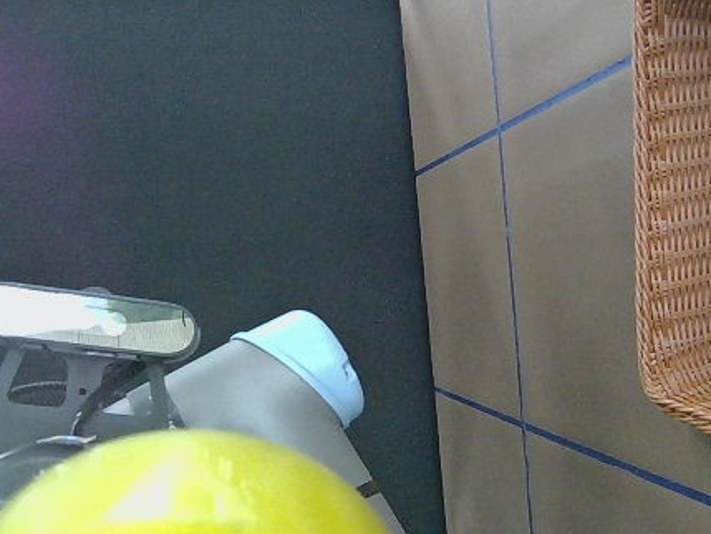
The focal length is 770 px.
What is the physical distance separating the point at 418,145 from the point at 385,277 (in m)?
0.247

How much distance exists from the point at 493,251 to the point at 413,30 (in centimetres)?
47.9

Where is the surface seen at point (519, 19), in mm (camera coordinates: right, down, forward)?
(199, -300, 948)

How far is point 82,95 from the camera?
1334 millimetres

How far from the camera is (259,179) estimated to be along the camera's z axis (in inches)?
54.47

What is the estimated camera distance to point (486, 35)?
104.7cm

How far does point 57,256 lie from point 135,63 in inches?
14.10

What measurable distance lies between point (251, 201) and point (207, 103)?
7.30 inches

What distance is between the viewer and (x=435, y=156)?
1302mm

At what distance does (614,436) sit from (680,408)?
0.237 metres

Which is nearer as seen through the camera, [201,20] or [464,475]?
[464,475]

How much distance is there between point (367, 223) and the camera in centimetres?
141.5

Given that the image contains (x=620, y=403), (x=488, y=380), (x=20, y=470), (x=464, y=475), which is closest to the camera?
(x=20, y=470)

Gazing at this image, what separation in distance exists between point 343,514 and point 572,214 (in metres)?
0.688

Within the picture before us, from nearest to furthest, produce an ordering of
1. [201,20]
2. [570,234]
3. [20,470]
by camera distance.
[20,470]
[570,234]
[201,20]

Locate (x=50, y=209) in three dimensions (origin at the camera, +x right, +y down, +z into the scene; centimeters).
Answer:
(-52.1, -9.7, 132.2)

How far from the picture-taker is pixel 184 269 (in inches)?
53.48

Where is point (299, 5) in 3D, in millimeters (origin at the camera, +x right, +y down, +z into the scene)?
(-101, -466, 1402)

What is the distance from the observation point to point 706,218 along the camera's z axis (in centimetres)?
59.7

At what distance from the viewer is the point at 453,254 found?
1249mm

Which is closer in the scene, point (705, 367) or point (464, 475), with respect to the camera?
point (705, 367)

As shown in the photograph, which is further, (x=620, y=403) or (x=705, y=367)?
(x=620, y=403)

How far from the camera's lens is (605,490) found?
82.2 cm
